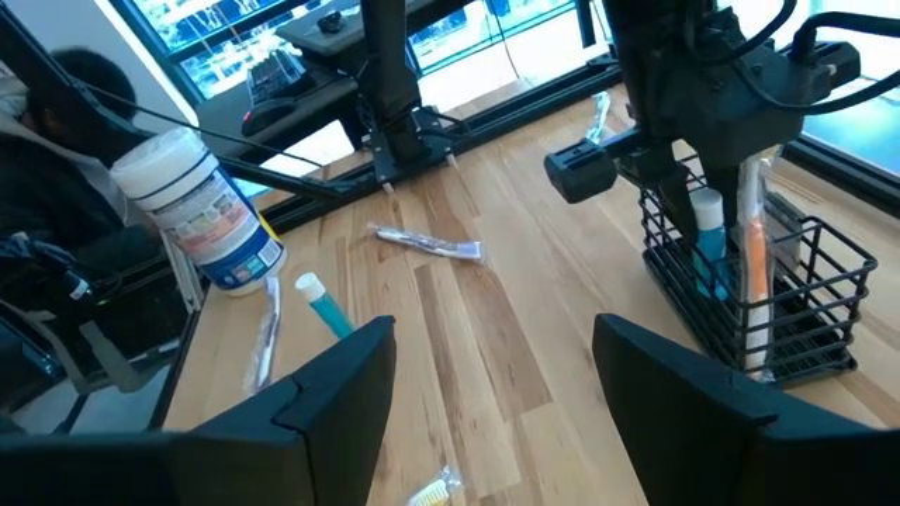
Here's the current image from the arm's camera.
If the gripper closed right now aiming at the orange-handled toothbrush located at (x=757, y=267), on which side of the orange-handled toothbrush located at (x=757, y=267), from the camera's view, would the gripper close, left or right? left
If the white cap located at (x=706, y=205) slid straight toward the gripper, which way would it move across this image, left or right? left
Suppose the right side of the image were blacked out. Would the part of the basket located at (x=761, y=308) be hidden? yes
